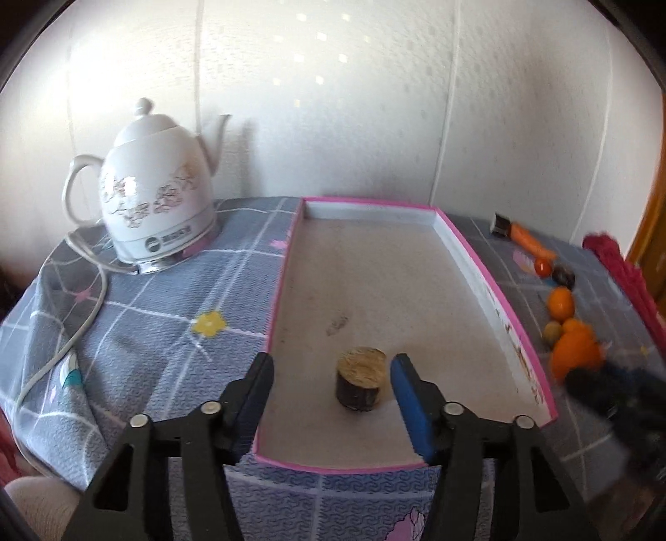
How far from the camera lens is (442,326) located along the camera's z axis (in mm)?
195

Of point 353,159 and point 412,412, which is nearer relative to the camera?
point 412,412

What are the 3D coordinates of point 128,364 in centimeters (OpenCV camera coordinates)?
(-16.0, 6.9, 14.1)

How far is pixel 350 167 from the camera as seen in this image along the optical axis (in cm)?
37.8

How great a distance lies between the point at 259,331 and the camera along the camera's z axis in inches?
7.28

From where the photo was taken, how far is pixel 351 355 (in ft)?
0.478

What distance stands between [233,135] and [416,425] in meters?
0.427

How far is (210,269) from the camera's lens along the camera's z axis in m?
0.241

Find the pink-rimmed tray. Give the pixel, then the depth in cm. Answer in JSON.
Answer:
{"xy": [496, 291], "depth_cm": 19.5}

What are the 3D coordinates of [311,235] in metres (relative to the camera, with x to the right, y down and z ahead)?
(-0.025, -0.042, 0.300)

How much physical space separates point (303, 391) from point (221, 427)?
9.0 cm

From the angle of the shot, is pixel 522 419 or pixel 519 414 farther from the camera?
pixel 519 414

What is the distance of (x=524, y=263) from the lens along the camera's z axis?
0.295m

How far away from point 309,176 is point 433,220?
203 millimetres

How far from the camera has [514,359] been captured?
0.157 m

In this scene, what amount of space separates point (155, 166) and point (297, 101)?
0.225m

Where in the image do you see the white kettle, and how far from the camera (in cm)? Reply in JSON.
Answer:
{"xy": [160, 196], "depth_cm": 20.6}

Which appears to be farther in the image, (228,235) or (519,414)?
(228,235)

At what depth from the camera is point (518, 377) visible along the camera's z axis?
0.481 ft
